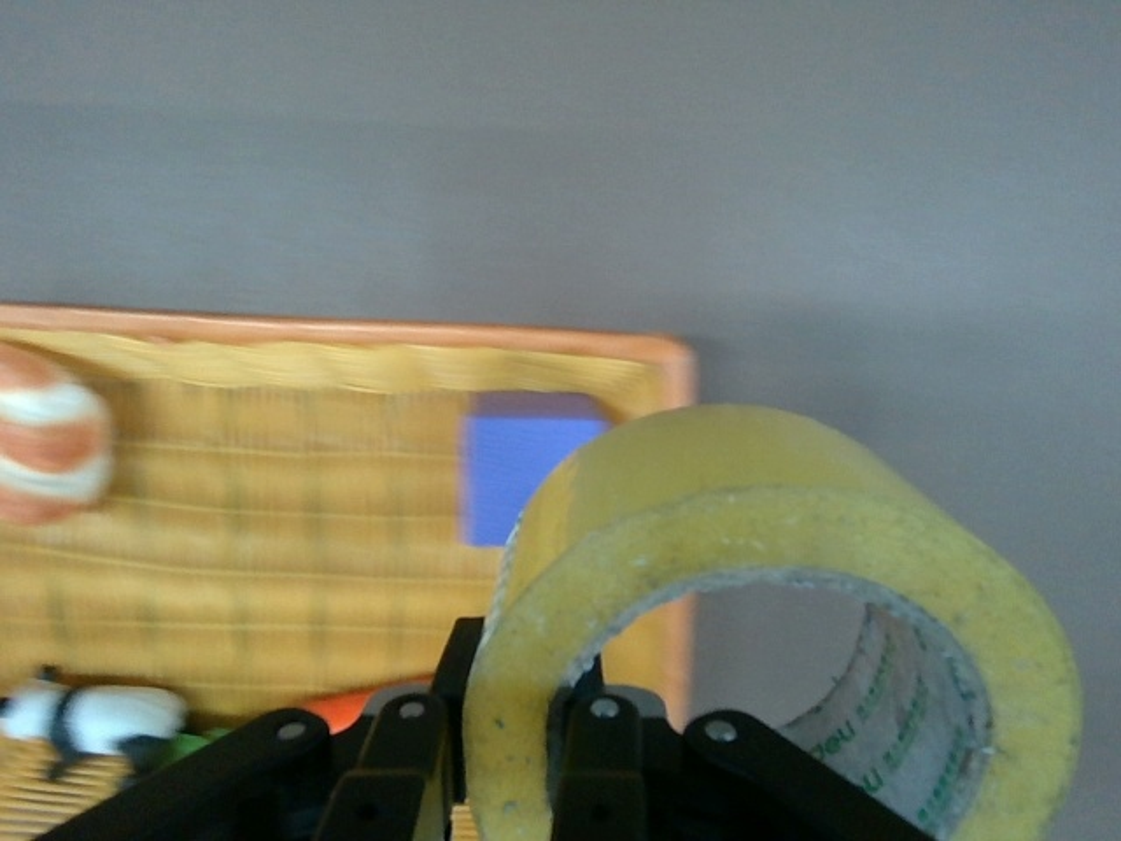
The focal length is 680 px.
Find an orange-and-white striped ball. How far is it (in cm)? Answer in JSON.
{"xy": [48, 435], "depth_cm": 30.1}
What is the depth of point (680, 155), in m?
0.341
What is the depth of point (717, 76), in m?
0.334
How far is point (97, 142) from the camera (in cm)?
32.6
